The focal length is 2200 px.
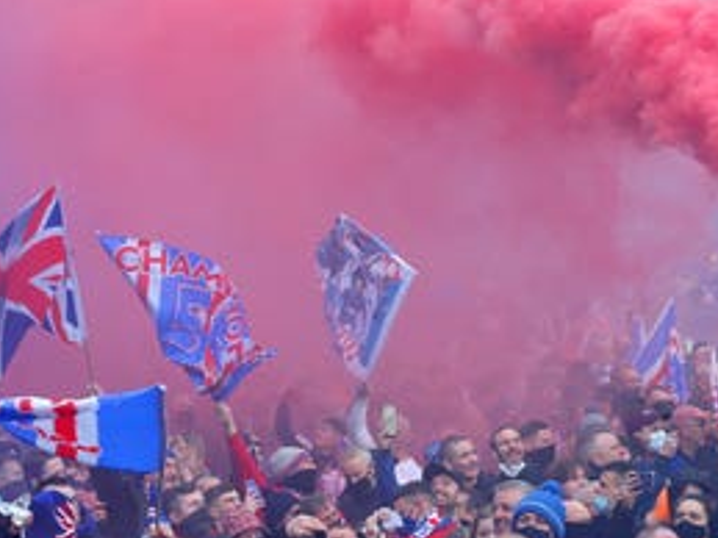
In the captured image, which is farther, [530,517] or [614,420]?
[614,420]

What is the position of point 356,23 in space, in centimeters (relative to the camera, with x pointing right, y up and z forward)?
(-3, 225, 2023)

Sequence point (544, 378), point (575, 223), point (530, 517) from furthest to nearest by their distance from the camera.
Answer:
point (575, 223) → point (544, 378) → point (530, 517)

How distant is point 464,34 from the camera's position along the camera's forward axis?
18360 millimetres

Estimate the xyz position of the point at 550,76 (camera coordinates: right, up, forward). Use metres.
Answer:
(1.53, 1.55, 17.85)

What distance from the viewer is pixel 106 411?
858 cm

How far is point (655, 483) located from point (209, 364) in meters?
2.58

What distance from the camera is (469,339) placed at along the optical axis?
72.9ft

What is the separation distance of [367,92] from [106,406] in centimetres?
1237

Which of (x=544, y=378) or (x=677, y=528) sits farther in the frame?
(x=544, y=378)

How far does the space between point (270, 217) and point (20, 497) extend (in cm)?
1100

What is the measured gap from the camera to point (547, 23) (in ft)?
54.3

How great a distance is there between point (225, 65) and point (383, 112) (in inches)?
116

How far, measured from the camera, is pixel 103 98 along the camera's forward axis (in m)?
23.5

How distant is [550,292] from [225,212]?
3.52 metres

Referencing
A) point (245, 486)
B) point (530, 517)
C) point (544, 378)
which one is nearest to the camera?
point (530, 517)

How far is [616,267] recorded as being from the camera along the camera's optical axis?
24.0 metres

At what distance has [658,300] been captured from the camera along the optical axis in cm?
2870

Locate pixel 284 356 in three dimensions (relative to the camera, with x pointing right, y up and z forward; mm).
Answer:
(-752, -879, 22127)

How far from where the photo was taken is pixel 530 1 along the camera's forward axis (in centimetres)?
1667

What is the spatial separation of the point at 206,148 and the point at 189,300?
36.0 ft

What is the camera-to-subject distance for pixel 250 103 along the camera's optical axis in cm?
2319
